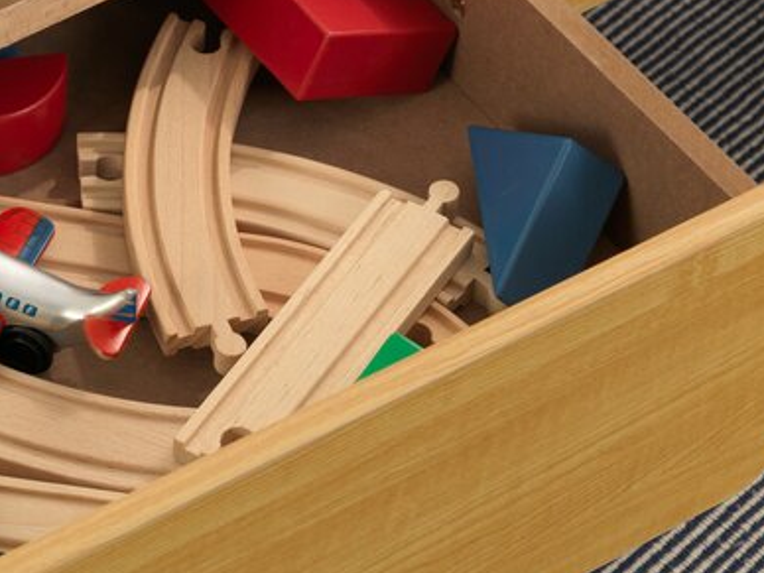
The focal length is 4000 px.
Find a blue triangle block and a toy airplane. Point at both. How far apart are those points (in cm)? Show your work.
Blue triangle block: at (538, 205), depth ≈ 154.9 cm
Toy airplane: at (2, 296), depth ≈ 154.5 cm
Gap in the image plane ≈ 21.0 cm
Depth gap = 154.9 − 154.5 = 0.4 cm
Distance = √(gap in the image plane² + depth gap²) = √(21.0² + 0.4²) = 21.0 cm
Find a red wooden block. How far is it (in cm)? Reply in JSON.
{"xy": [327, 12], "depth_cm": 162.1}
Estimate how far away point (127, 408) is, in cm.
154.3
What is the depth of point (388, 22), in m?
1.62
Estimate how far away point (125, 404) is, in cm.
154.3
